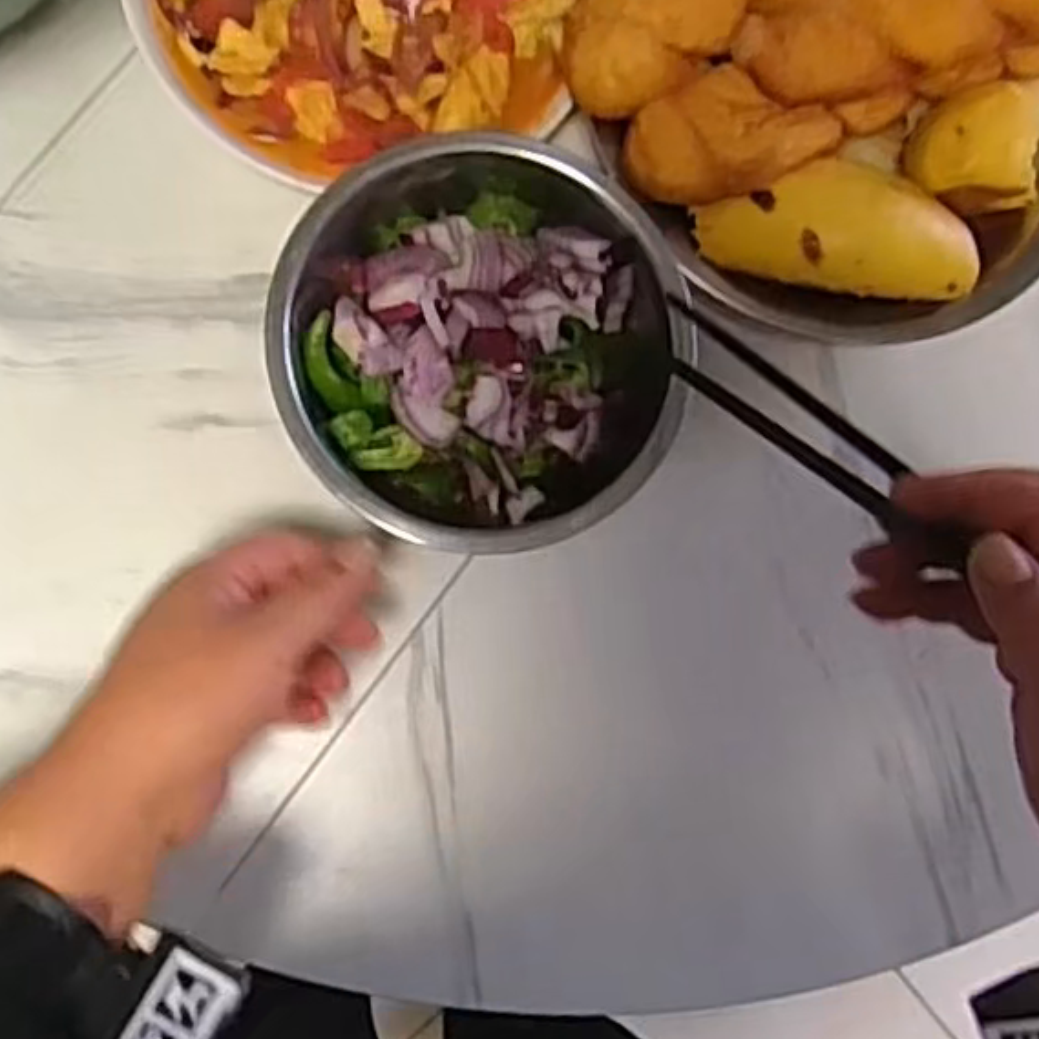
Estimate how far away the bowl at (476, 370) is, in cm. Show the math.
Endpoints: (263, 343), (692, 346)
Actual span ≈ 17.9 cm
Span in the image = √((692 − 263)² + (346 − 343)²) = 429 px
Focal length ≈ 1140 px
Depth = focal length × actual span ÷ span in the image = 1140 × 17.9 ÷ 429 = 47.6 cm
